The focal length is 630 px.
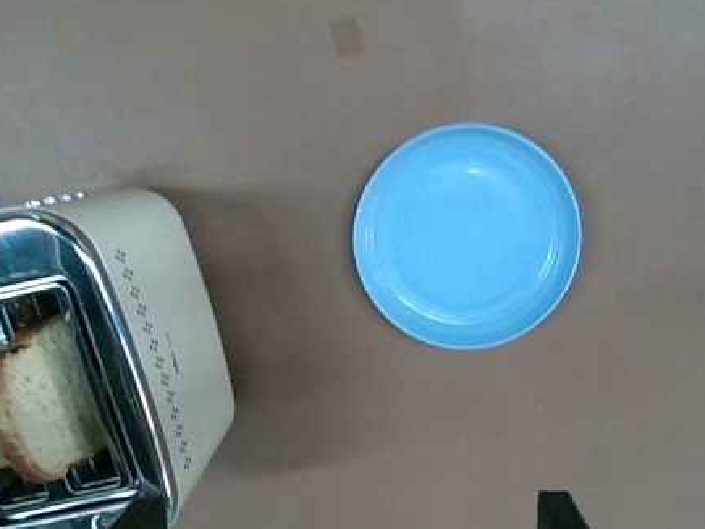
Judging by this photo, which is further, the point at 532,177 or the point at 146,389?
the point at 532,177

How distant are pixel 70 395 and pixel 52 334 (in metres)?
0.044

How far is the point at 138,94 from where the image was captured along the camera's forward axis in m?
0.560

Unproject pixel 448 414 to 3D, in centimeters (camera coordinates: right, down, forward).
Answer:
(9.4, 14.6, 60.0)

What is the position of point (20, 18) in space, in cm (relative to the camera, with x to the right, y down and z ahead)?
(-28.3, -21.0, 55.4)

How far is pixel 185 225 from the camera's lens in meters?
0.580

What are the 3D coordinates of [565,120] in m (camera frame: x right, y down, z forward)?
(0.186, -0.126, 0.537)

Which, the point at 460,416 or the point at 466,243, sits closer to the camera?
the point at 466,243

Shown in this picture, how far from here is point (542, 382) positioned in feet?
1.924

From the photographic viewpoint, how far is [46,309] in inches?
17.10

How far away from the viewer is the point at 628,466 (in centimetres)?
59.7

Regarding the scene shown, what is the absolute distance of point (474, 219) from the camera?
1.810 feet

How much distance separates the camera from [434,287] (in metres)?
0.566

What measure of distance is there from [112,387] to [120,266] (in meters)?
0.080

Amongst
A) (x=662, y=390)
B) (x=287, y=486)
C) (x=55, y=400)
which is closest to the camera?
(x=55, y=400)

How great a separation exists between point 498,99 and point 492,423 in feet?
0.995

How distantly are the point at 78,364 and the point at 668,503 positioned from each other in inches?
21.93

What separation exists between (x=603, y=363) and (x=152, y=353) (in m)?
0.401

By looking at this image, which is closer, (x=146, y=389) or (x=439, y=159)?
(x=146, y=389)

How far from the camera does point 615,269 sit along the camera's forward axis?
0.560 m

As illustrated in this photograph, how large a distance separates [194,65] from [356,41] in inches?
5.56

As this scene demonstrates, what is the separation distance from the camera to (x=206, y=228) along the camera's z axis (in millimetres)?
579

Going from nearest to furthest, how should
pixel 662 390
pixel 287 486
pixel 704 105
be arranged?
pixel 704 105, pixel 662 390, pixel 287 486
